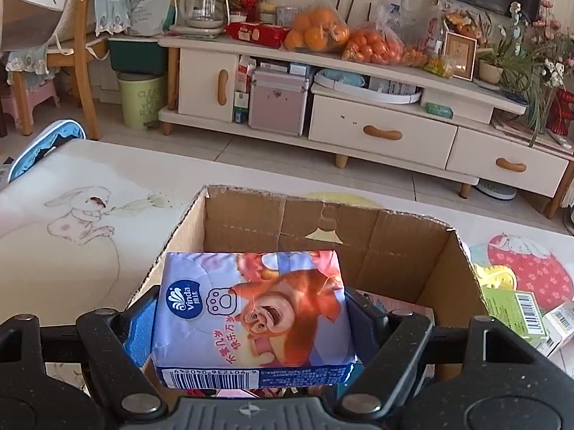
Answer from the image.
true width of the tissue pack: 6.6 centimetres
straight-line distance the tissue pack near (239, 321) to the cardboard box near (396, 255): 22.7 centimetres
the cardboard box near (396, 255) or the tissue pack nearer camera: The tissue pack
